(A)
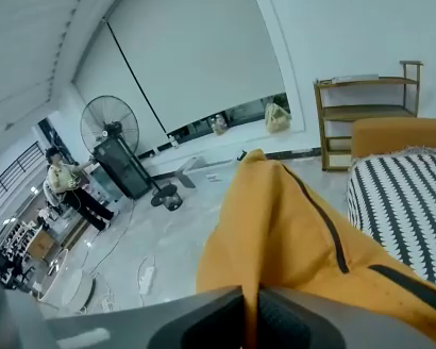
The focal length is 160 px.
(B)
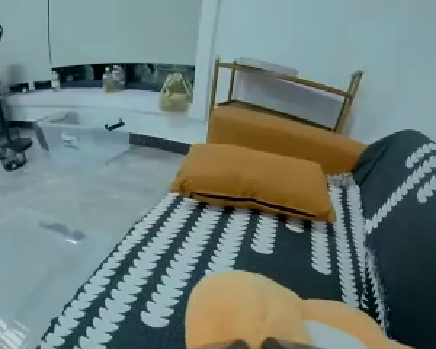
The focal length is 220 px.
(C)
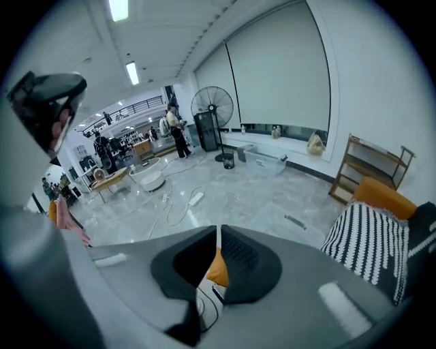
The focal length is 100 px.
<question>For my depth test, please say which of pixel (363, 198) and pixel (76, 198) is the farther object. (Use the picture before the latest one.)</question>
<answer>pixel (76, 198)</answer>
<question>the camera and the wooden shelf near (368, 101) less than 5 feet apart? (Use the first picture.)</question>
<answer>yes</answer>
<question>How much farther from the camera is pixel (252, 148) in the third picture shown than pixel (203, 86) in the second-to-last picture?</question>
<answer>1.2 feet</answer>
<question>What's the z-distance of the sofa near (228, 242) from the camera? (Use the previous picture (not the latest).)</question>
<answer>approx. 1.4 feet</answer>
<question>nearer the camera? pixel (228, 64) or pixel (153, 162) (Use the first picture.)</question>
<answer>pixel (228, 64)</answer>
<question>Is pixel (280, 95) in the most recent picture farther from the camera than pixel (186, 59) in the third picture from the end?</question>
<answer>no</answer>
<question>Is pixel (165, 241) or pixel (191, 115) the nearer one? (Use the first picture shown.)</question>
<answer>pixel (165, 241)</answer>
